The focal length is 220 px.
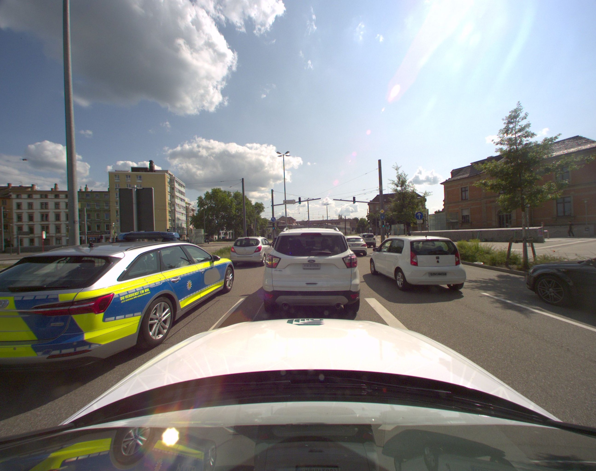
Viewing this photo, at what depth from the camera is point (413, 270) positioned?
18.4 ft

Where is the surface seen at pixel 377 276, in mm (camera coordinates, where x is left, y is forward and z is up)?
(-2694, 8000, -1489)

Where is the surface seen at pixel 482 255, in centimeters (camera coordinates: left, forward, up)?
(-818, 1009, -96)

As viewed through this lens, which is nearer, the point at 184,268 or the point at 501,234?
the point at 184,268

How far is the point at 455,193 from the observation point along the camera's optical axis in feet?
143

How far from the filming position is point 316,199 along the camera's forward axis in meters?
28.2

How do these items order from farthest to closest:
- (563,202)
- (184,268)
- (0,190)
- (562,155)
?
(0,190)
(563,202)
(562,155)
(184,268)

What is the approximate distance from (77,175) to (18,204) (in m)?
94.5

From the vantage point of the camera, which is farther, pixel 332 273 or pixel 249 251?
pixel 249 251

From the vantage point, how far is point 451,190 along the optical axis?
44.3 meters

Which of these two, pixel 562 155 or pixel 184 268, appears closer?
pixel 184 268

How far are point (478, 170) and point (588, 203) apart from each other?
3533cm

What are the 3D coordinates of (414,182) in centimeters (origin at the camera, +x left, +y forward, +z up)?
(-953, 1894, 429)

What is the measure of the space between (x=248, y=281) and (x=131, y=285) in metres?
4.78

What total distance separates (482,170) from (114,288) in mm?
12158

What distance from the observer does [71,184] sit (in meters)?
5.73

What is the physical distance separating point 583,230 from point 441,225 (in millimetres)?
14933

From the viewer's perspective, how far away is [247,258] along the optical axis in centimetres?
1070

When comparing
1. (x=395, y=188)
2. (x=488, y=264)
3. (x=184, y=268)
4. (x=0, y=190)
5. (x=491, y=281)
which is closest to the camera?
(x=184, y=268)

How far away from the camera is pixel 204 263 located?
476 cm

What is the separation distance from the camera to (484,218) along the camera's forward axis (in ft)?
127

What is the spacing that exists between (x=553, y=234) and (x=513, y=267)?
28117 mm

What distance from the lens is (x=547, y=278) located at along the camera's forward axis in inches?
192
